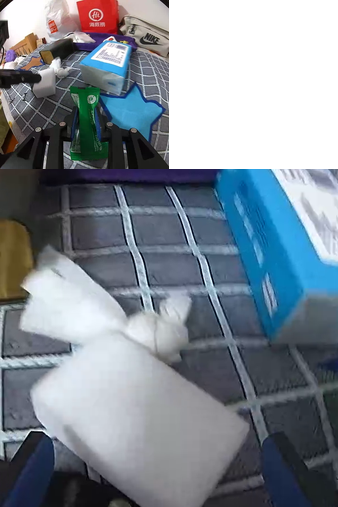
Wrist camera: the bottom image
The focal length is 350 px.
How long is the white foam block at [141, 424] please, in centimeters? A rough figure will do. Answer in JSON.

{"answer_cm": 8}

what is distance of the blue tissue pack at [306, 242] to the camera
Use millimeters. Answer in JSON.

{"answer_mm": 173}

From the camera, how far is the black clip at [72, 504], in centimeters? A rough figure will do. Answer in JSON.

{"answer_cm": 14}

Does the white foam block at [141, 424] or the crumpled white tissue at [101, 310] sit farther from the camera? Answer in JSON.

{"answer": "crumpled white tissue"}

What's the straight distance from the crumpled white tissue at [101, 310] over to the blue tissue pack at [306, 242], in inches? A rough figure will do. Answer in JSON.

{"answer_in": 5}

